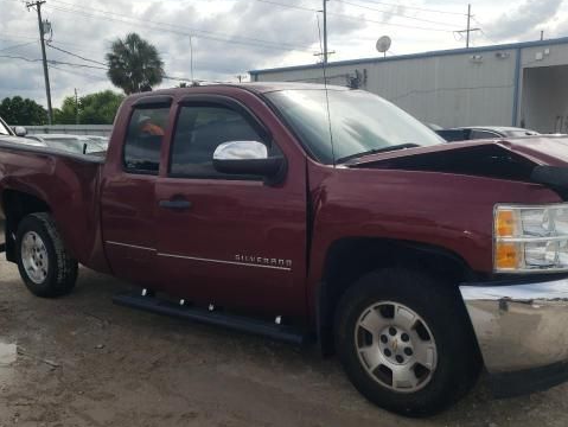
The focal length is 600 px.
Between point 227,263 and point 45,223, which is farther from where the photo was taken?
point 45,223

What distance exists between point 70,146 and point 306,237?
987cm

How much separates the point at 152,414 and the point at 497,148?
2.36m

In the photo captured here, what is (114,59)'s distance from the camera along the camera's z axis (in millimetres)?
46566

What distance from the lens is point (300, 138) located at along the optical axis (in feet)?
11.8

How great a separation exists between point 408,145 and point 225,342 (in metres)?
1.97

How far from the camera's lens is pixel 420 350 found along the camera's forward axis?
3092 mm

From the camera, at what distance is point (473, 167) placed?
2.98 metres

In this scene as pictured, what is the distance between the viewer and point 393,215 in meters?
3.08

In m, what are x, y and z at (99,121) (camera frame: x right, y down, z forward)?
(-20.06, -9.95, 66.27)

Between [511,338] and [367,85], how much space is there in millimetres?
26922

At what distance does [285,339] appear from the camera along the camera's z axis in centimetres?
360

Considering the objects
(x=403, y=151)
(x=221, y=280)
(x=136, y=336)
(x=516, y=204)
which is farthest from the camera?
(x=136, y=336)

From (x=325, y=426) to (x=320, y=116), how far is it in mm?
1889

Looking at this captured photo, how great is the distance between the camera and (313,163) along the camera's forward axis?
346 centimetres

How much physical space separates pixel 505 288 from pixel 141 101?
3055mm

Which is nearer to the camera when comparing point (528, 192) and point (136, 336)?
point (528, 192)

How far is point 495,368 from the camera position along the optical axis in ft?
9.34

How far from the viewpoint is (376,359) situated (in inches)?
129

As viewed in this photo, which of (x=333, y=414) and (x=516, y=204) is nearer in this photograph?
(x=516, y=204)

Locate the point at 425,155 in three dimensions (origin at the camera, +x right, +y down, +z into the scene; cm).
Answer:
(72, -29, 307)

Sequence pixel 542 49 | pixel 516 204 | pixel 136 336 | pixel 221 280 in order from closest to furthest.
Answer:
pixel 516 204
pixel 221 280
pixel 136 336
pixel 542 49

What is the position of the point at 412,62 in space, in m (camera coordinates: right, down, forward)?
(5.80, -6.83, 27.27)
